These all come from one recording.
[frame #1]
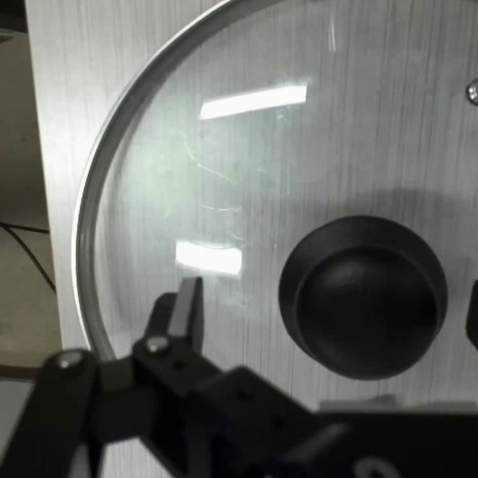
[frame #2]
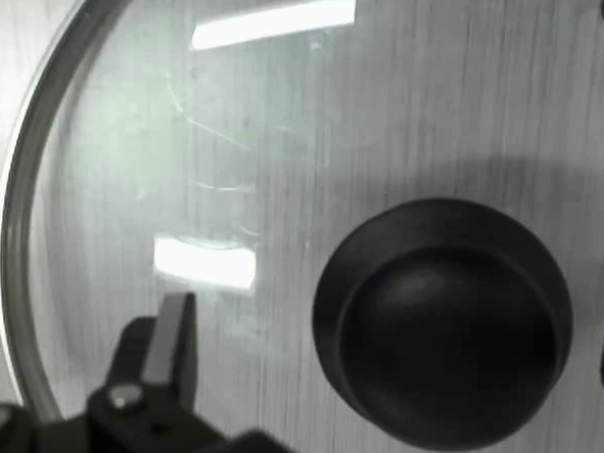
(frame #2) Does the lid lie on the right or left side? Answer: right
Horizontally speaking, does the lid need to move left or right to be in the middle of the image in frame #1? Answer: left
